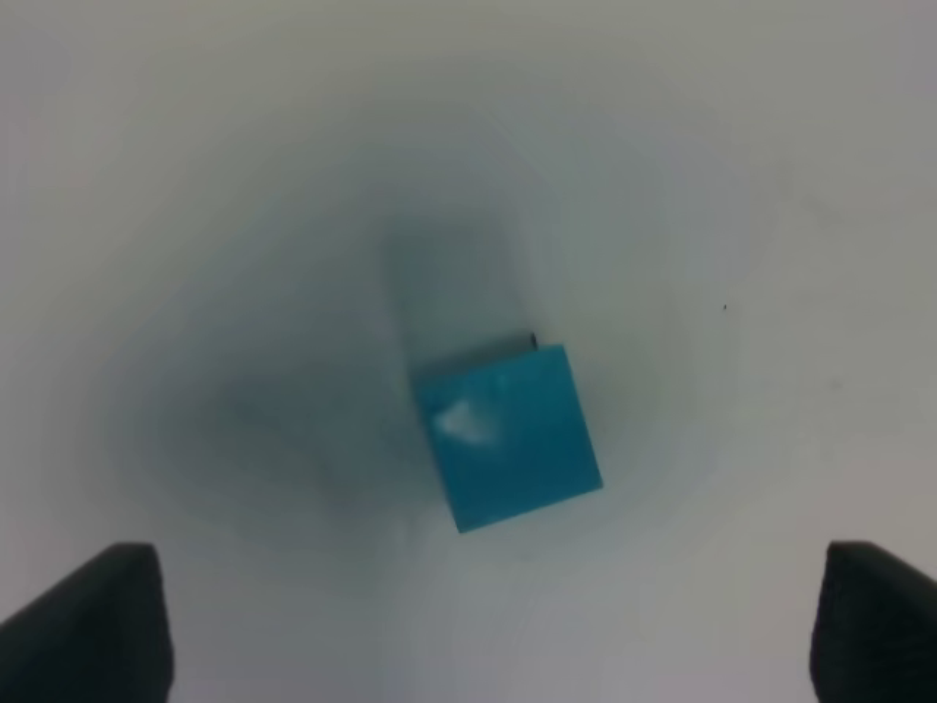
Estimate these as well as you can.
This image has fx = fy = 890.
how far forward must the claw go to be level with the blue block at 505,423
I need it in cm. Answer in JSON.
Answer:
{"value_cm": 10.3}
